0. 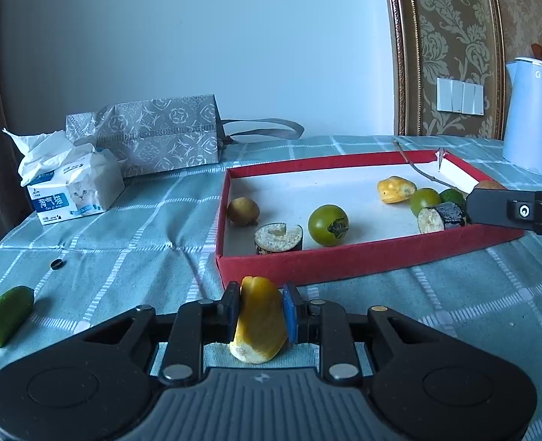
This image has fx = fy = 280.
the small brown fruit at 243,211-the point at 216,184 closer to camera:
small brown fruit at 243,211
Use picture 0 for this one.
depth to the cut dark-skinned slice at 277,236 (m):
0.199
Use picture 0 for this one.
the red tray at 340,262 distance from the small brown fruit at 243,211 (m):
0.113
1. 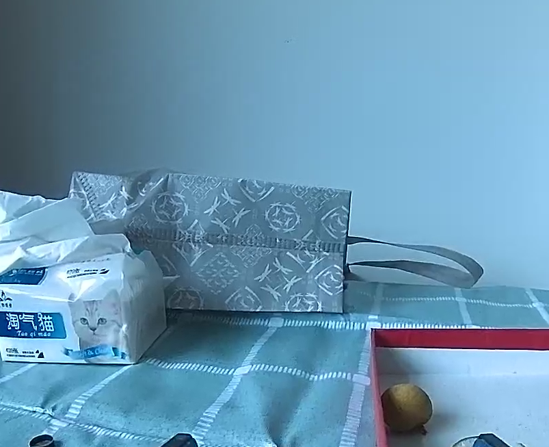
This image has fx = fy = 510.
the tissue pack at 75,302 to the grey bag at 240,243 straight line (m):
0.177
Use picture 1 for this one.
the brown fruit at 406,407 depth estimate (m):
0.259
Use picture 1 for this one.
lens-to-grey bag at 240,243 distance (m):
0.491
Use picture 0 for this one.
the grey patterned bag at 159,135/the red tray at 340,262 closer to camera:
red tray
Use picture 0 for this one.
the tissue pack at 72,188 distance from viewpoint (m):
0.312
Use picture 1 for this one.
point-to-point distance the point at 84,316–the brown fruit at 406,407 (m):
0.244
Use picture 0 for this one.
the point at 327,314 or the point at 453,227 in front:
point at 327,314
